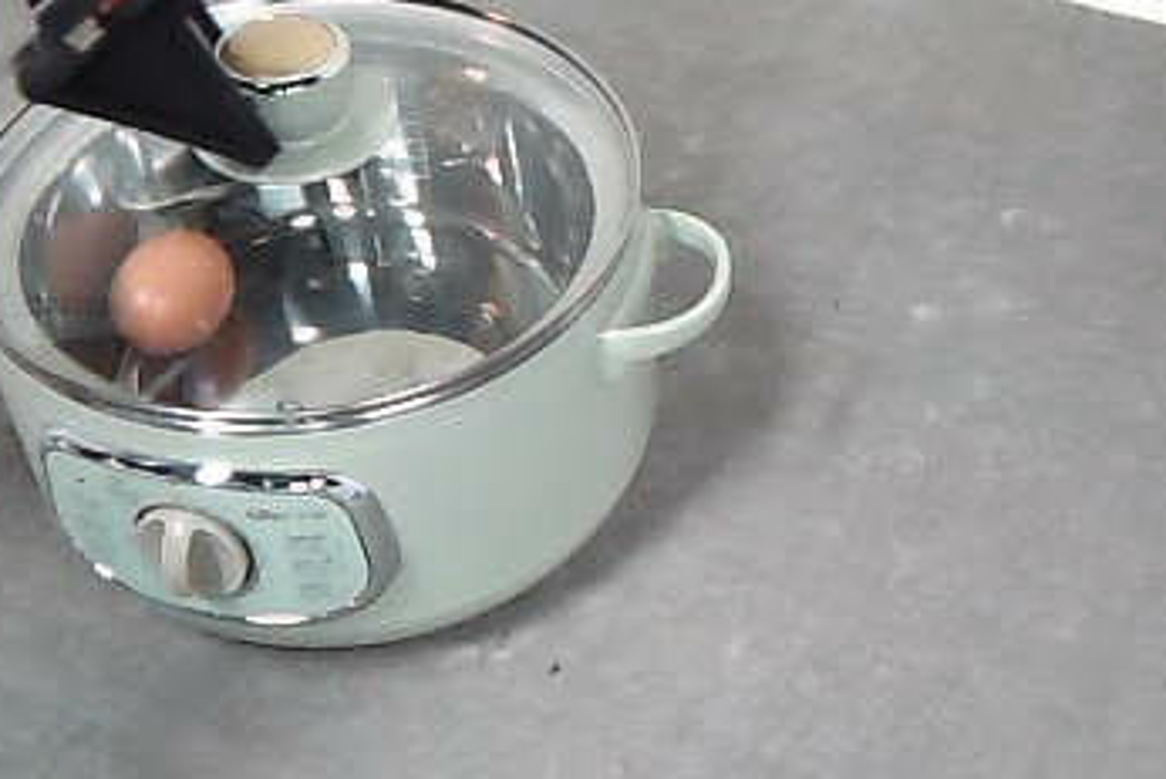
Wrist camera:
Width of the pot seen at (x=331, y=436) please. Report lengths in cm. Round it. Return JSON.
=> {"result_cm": 23}
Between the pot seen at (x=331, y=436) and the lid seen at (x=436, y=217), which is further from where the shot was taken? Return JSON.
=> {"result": "lid"}
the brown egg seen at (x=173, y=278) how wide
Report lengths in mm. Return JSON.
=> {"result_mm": 49}
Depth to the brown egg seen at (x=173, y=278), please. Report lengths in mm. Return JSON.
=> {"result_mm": 584}
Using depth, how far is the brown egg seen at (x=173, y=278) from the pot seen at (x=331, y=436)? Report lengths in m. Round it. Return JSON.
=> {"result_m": 0.16}
